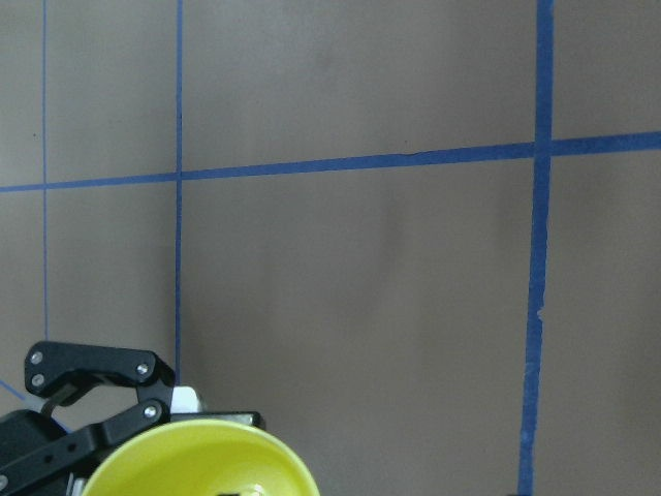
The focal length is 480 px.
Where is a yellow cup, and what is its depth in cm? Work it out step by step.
Location: (191, 457)
Edges: (108, 457), (297, 457)
Apparent span = 297 − 108 = 189 px
Actual span ≈ 7.0 cm
Distance from the camera = focal length × actual span ÷ apparent span = 480 × 7.0 ÷ 189 = 17.8 cm
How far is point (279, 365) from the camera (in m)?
0.46
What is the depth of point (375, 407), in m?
0.39
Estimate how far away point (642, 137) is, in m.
0.26
